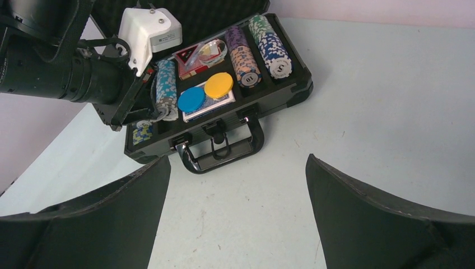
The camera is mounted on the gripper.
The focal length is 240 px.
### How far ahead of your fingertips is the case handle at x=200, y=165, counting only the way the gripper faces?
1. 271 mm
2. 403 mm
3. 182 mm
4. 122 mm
4

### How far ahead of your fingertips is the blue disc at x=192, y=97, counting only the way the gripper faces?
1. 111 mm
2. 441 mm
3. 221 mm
3

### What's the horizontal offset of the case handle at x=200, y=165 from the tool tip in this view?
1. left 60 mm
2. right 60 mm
1

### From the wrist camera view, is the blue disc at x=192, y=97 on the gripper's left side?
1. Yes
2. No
1

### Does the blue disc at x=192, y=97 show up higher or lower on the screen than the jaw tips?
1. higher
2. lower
1

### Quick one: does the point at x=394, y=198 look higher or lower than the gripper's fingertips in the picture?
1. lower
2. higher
1

